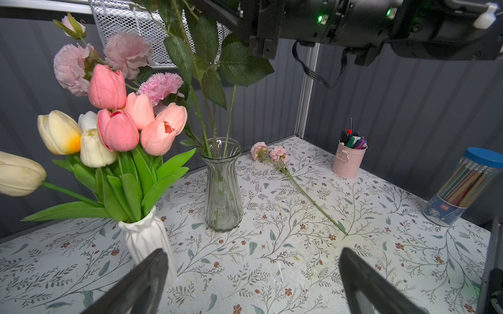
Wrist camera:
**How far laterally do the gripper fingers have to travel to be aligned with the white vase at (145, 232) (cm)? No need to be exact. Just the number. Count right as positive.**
-16

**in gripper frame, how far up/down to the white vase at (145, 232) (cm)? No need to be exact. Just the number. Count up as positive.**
-13

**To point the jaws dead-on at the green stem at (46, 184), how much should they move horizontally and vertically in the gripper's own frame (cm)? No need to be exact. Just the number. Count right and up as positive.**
-22, -2

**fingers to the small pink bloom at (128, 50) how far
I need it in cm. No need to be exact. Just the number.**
33

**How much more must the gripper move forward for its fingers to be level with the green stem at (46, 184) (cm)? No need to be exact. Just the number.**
9

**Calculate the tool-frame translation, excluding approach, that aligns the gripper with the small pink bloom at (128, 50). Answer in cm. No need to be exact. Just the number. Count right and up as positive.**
-19, 10

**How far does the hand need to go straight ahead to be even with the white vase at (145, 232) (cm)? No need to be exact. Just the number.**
13

